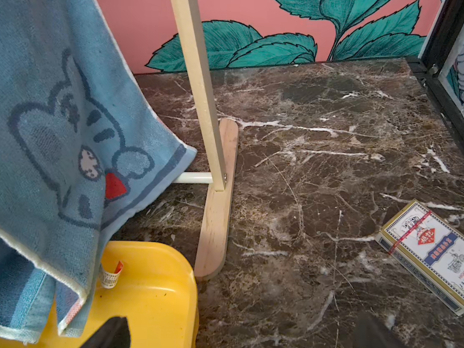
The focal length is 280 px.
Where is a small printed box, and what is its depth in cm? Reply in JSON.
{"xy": [455, 269], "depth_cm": 25.2}
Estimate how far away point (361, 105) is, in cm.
42.1
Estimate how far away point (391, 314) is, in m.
0.251
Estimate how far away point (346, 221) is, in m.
0.308
